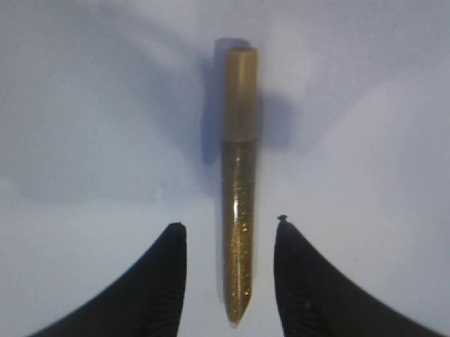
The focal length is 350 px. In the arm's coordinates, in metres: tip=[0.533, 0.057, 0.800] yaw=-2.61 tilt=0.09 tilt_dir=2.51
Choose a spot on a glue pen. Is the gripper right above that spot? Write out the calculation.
Glue pen: at (239, 196)
Where the gripper would land: (229, 208)
Gap right in the picture ≈ 0.004 m
Gap up in the picture ≈ 0.006 m
Picture right, in the arm's axes = (cos(yaw), sin(yaw)) = (cos(-2.61), sin(-2.61)) = (-0.862, -0.507)
Picture up, in the arm's axes = (-sin(yaw), cos(yaw)) = (0.507, -0.862)
Move = gap right × picture right + gap up × picture up = 0.004 × (-0.862, -0.507) + 0.006 × (0.507, -0.862) = (0.000, -0.007) m
Goal = tip + move = (0.533, 0.057) + (0.000, -0.007) = (0.533, 0.050) m
Distance to move = √(0.000² + (-0.007)²) = 0.007 m
Lined up (within 0.02 m)? 0.007 < 0.02, so yes
